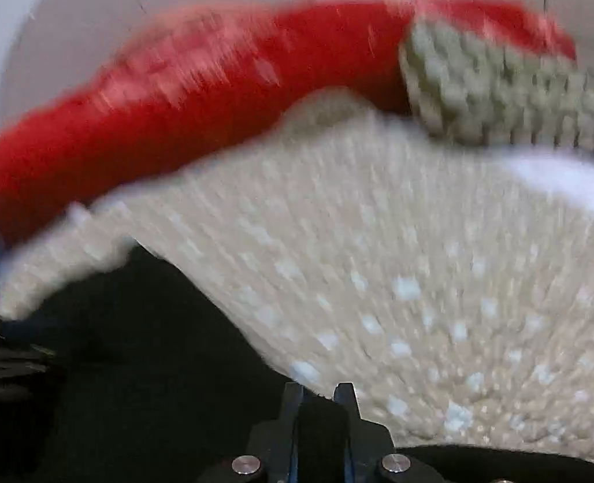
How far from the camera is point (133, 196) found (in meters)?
0.396

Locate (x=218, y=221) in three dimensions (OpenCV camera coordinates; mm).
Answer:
(-72, -20, 326)

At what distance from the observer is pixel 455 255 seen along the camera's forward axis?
241mm

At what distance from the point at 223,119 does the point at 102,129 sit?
161 millimetres

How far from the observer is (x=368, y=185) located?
0.332 m

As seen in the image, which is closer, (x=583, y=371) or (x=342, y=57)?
(x=583, y=371)

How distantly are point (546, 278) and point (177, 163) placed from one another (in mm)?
435

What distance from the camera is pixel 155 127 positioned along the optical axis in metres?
0.419

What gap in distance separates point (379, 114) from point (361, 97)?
0.046m

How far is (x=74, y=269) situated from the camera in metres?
0.298

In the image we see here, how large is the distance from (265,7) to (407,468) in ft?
2.105

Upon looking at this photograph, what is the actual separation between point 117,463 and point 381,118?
1.596ft

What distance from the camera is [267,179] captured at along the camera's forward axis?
37.9 cm

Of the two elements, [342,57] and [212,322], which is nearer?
[212,322]

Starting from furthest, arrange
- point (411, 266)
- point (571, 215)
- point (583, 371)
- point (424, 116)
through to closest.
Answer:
1. point (424, 116)
2. point (571, 215)
3. point (411, 266)
4. point (583, 371)

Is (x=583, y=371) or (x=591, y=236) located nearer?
(x=583, y=371)

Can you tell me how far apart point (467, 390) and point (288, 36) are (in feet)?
1.646

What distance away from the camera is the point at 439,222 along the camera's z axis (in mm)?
273

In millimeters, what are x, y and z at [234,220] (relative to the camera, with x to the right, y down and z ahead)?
(-57, -19, 323)

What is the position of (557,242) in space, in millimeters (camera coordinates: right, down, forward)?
(220, -9, 246)

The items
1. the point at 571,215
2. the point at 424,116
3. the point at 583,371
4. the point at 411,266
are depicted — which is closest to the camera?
the point at 583,371

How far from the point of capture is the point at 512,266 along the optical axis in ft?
0.750

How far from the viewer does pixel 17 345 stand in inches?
6.69
